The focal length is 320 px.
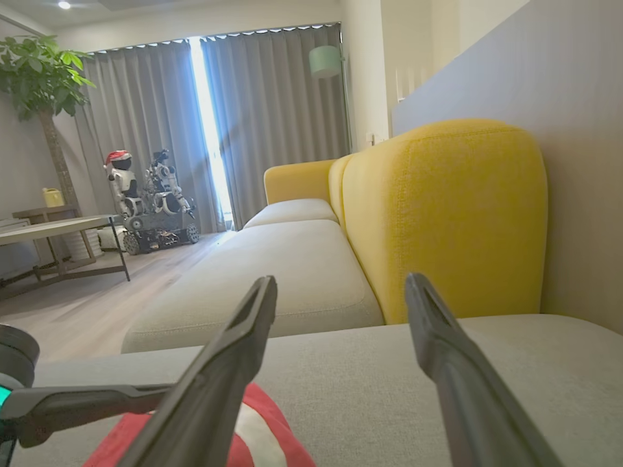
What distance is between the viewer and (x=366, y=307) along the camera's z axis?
0.685m

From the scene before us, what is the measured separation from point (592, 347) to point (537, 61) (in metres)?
0.537

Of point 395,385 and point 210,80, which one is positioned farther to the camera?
point 210,80

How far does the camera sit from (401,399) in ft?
0.998

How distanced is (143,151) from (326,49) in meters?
2.278

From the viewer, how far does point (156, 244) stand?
3.293 m

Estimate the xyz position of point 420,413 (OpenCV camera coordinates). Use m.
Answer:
(0.103, 0.170, 0.282)

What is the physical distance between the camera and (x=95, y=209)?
3807 millimetres

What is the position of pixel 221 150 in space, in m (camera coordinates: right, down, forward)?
(-1.008, -0.929, 3.787)

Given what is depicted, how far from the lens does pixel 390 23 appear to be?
1.740 m

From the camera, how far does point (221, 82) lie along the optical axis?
12.080ft

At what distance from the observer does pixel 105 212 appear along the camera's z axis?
12.705 feet

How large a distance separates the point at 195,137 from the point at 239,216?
99.1 cm

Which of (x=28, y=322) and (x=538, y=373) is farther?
(x=28, y=322)

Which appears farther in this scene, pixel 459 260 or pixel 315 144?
pixel 315 144

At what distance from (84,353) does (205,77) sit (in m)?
3.224

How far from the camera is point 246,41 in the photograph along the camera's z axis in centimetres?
361.5
